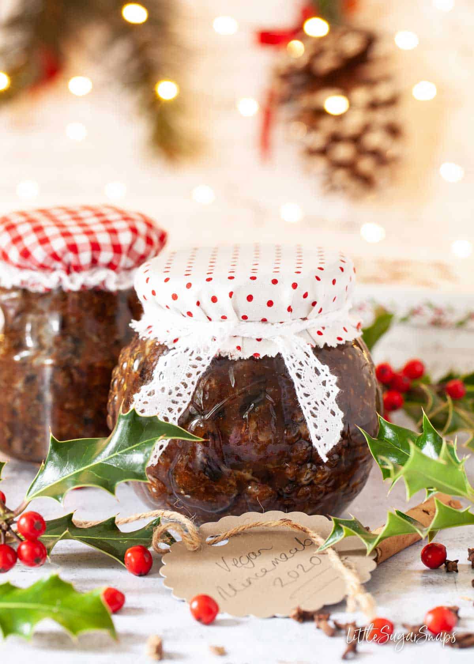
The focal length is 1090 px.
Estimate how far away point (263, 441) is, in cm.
34.8
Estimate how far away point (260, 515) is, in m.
0.355
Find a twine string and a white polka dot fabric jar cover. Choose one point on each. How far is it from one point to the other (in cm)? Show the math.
Twine string: at (196, 544), depth ~ 34.8 cm
White polka dot fabric jar cover: at (247, 322), depth ~ 34.8 cm
Difference across the image ~ 7.3 cm
Depth difference = 34.8 - 34.8 = 0.0 cm
Distance = sqrt(difference across the image**2 + depth difference**2) = sqrt(7.3**2 + 0.0**2) = 7.3 cm
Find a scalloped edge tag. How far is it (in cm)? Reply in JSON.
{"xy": [264, 567], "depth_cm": 34.1}
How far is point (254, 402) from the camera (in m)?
0.349
